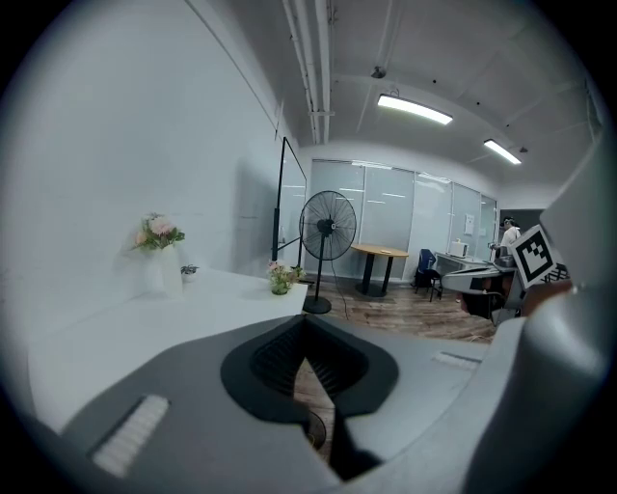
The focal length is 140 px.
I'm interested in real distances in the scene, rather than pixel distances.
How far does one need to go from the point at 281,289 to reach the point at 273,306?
0.09 meters

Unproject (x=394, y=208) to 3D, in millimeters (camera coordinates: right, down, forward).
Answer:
(1859, -787, 2773)

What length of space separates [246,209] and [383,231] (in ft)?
8.93

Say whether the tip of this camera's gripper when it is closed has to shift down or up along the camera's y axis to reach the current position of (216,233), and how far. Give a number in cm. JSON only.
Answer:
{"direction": "up", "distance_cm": 13.3}

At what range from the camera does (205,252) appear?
0.74 metres

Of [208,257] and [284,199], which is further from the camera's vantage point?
[284,199]

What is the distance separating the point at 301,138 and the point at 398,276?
377.7cm

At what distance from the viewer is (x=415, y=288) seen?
258.3 centimetres

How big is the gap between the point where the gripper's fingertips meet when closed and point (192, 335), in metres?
0.41

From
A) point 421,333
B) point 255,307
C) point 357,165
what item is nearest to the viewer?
point 255,307

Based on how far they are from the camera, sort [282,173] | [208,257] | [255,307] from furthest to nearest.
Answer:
1. [282,173]
2. [208,257]
3. [255,307]

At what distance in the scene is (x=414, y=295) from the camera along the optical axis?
2285mm

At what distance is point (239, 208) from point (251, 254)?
445mm

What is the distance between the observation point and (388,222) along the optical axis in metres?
2.82

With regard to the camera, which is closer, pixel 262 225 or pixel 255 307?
pixel 255 307

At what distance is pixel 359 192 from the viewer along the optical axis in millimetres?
2812

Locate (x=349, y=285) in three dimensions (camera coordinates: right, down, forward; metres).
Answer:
(0.806, 0.751, 2.666)

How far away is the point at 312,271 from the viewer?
3.17 m

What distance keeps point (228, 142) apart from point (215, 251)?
0.72 metres

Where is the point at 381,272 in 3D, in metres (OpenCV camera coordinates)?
(1.621, 0.586, 2.959)

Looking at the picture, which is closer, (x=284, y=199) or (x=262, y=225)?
(x=284, y=199)

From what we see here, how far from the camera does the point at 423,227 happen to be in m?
2.74

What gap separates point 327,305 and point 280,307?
4.895 feet

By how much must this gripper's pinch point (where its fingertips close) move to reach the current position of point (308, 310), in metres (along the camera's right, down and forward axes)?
(0.002, 0.743, 1.600)

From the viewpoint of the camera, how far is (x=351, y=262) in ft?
9.88

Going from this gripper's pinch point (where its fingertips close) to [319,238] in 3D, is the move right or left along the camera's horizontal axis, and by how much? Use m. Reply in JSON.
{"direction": "right", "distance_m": 0.141}

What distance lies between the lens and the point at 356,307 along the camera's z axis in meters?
1.89
